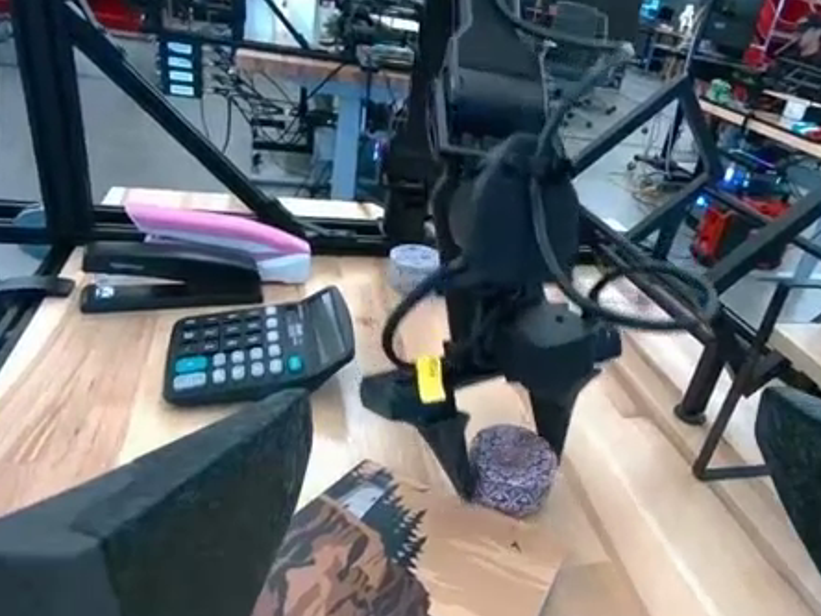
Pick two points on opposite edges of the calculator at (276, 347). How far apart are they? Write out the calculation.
True size ≈ 14.3 cm
Endpoints: (168, 370), (352, 332)
Size in pixels = √((352 - 168)² + (370 - 332)²) = 188 px
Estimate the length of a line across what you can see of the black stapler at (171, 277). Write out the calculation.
True size ≈ 6.1 cm
Endpoints: (171, 245), (171, 308)
Size in pixels = 308 - 245 = 63 px
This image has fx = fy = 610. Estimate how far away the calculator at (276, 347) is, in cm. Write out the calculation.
Distance = focal length · true size / size in pixels = 610 · 14.3 / 188 = 46.4 cm
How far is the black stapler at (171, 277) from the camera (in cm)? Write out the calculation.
Distance = focal length · true size / size in pixels = 610 · 6.1 / 63 = 59.1 cm
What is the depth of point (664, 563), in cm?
41.2
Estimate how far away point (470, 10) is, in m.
0.40
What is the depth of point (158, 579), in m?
0.06
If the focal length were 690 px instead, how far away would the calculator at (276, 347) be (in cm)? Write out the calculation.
Distance = focal length · true size / size in pixels = 690 · 14.3 / 188 = 52.5 cm
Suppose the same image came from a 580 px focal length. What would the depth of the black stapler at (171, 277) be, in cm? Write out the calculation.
Distance = focal length · true size / size in pixels = 580 · 6.1 / 63 = 56.2 cm
